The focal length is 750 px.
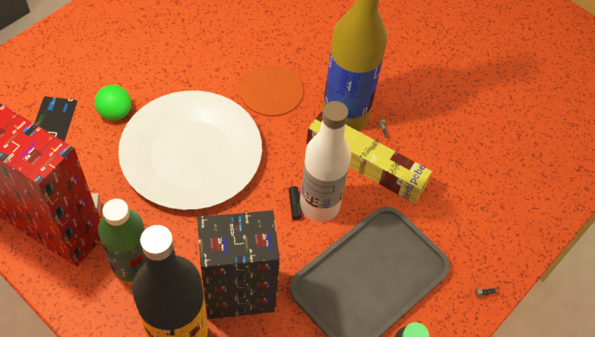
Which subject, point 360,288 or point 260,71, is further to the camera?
point 260,71

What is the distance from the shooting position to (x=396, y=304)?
1.02 meters

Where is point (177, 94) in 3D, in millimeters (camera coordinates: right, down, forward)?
(-187, -116, 1165)

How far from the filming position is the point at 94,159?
44.04 inches

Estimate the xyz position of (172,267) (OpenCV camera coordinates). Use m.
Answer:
(-0.127, 0.100, 0.757)

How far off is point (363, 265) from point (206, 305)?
23.3cm

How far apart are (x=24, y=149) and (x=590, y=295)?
5.189ft

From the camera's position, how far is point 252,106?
3.878 feet

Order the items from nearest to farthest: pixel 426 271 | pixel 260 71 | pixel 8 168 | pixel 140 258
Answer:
pixel 8 168
pixel 140 258
pixel 426 271
pixel 260 71

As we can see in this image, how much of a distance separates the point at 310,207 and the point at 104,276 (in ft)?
0.98

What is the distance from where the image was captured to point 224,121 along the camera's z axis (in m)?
1.16

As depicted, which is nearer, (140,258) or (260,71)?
(140,258)

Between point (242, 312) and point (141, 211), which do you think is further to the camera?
point (141, 211)

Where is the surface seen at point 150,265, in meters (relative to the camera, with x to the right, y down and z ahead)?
(-0.147, 0.096, 0.745)

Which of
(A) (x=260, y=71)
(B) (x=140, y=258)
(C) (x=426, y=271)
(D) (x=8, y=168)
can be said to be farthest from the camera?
(A) (x=260, y=71)

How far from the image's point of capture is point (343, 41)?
101.1 cm

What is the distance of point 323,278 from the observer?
3.393ft

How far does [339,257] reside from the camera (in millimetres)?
1052

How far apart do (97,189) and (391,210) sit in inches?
17.02

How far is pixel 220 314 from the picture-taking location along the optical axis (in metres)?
0.99

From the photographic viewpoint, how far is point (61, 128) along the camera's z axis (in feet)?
3.75

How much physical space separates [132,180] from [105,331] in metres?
0.22

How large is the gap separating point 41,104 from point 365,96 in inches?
19.92
